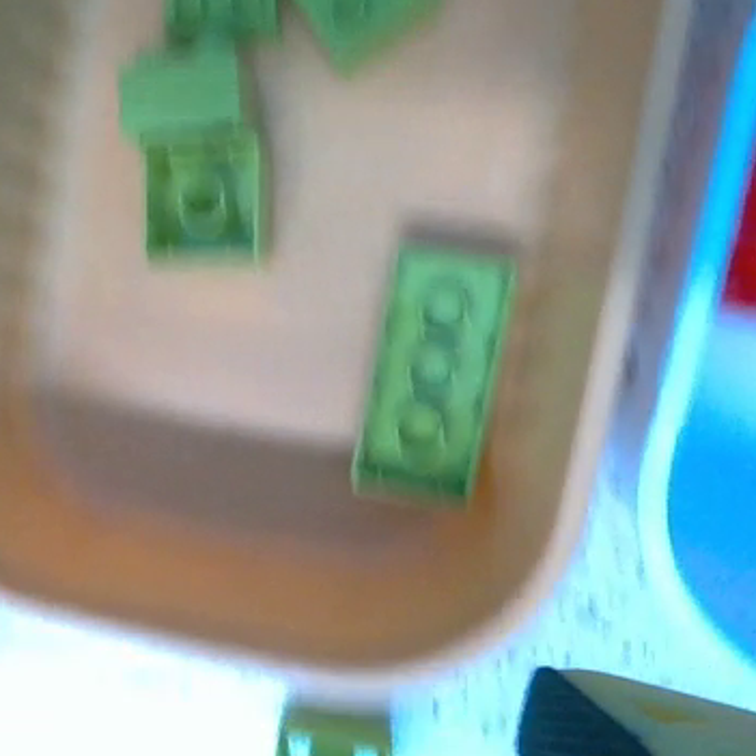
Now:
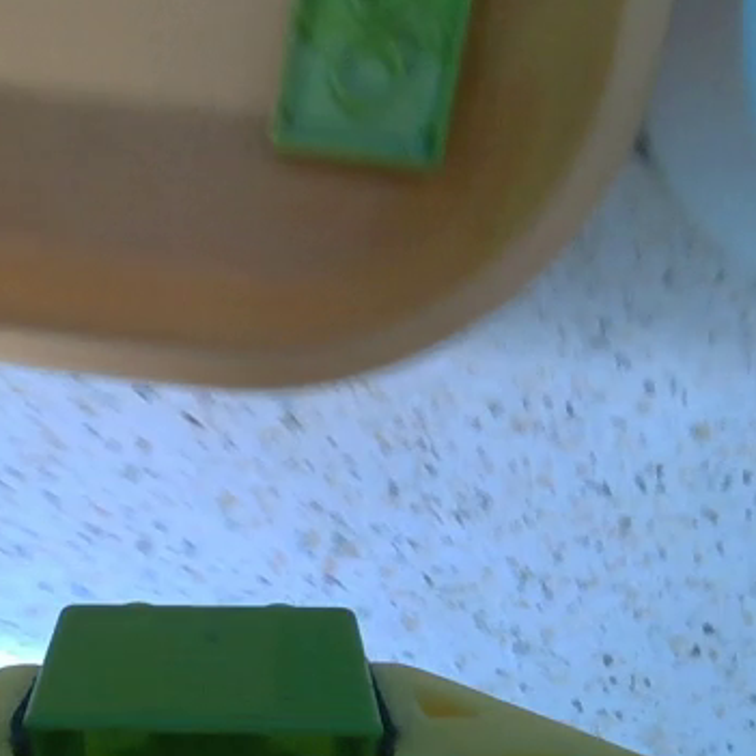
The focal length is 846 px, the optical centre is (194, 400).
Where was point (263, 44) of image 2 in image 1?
[346, 397]
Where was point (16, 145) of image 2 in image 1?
[172, 454]
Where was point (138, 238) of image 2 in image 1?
[256, 523]
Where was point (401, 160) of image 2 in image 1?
[441, 491]
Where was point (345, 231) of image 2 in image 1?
[402, 528]
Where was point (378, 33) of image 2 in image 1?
[425, 405]
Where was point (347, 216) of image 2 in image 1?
[404, 518]
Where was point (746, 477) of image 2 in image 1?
hidden
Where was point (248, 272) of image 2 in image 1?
[333, 552]
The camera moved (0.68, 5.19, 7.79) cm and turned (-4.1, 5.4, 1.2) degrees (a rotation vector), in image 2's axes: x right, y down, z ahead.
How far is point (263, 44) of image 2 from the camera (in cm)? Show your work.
Same point in image 1: (346, 397)
Lens distortion: small
With the camera's turn undone = (346, 397) rotated by (4.1, -5.4, -1.2) degrees = (264, 334)
Shift in y = 334 − 44 = 290 px
Pixels from centre = 334 − 400 = -66 px
Depth = (focal length × move down − pixels from centre × move ahead) / shift = (846 × 5.19 − (-66) × 7.79) / 290 = (4390.74 − (-514.14)) / 290 = 4904.88 / 290 = 16.9 cm
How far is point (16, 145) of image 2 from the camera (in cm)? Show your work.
Same point in image 1: (172, 454)
Lens distortion: small
With the camera's turn undone = (172, 454) rotated by (4.1, -5.4, -1.2) degrees = (92, 395)
Shift in y = 395 − 145 = 250 px
Pixels from centre = 395 − 400 = -5 px
Depth = (focal length × move down − pixels from centre × move ahead) / shift = (846 × 5.19 − (-5) × 7.79) / 250 = (4390.74 − (-38.95)) / 250 = 4429.69 / 250 = 17.7 cm
